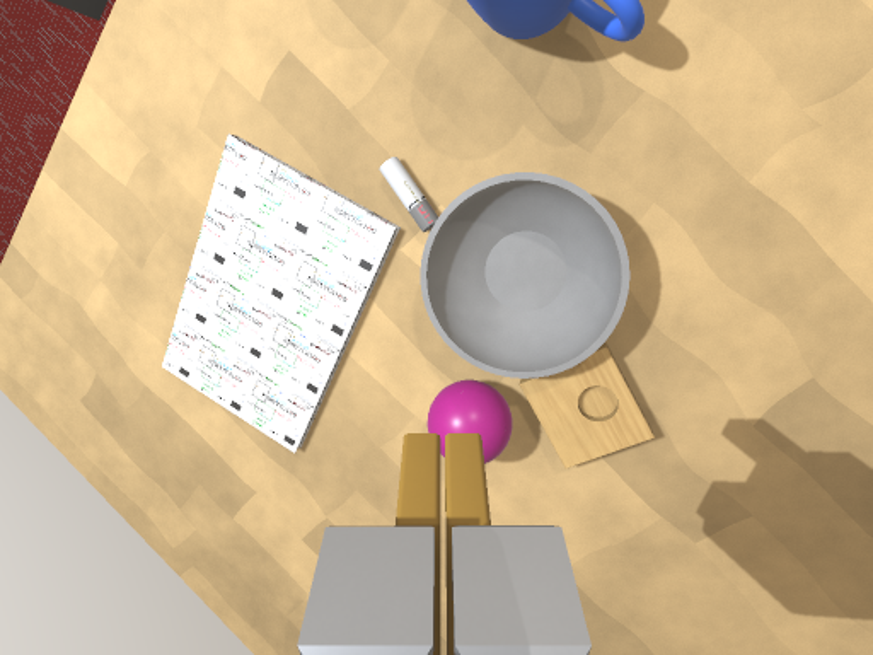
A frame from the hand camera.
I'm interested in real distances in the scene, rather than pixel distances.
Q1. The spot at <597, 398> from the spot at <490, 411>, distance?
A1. 7.3 cm

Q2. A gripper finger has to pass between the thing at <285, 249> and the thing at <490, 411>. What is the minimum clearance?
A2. 8.1 cm

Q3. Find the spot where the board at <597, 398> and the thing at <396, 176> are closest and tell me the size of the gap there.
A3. 11.9 cm

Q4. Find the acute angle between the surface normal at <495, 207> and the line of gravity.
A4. 48°

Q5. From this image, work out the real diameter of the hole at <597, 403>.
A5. 2.5 cm

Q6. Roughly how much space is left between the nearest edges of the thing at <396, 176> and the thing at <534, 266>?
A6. 1.7 cm

